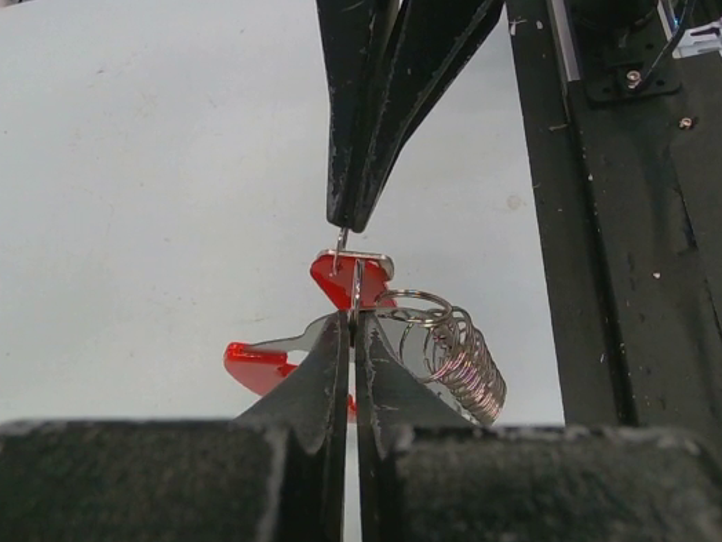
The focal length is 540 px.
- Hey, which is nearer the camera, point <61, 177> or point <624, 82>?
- Should be point <624, 82>.
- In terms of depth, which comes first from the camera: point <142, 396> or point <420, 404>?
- I'd say point <420, 404>.
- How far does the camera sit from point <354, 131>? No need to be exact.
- The depth is 13 centimetres.
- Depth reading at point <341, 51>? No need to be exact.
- The depth is 12 centimetres.
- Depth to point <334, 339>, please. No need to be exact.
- 12 centimetres or so.
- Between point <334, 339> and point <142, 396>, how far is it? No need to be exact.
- Close to 36 centimetres.
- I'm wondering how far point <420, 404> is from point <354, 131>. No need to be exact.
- Around 7 centimetres, point to point.
